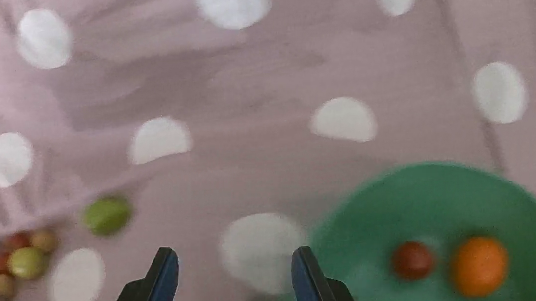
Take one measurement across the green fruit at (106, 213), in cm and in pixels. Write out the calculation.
True size: about 3.5 cm
Opposite edges: (99, 199), (116, 232)
Size in the image = sqrt((116 - 99)^2 + (232 - 199)^2) = 37 px
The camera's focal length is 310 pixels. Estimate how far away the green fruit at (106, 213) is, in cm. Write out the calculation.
Distance from the camera = focal length * true size / size in the image = 310 * 3.5 / 37 = 29.3 cm
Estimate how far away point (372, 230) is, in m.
0.191
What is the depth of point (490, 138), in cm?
24.5
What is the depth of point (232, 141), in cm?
32.8
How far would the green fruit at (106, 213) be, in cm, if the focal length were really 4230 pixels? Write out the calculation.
Distance from the camera = focal length * true size / size in the image = 4230 * 3.5 / 37 = 400.1 cm
